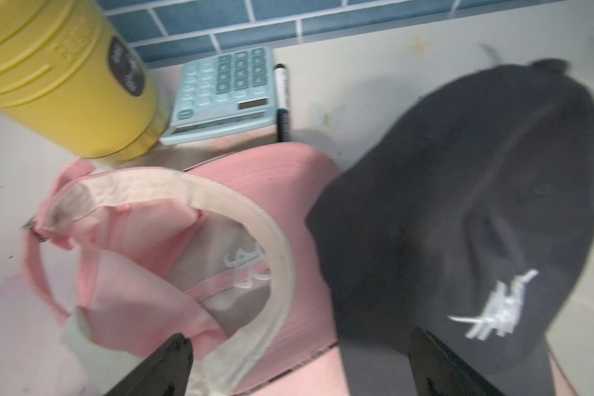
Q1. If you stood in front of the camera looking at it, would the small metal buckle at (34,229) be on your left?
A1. no

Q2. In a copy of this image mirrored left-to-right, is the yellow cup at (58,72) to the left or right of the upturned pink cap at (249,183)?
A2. right

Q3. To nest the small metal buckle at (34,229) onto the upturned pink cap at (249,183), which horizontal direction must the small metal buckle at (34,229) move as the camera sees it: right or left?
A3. right

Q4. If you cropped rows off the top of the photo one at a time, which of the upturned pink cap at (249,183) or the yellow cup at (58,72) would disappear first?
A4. the yellow cup

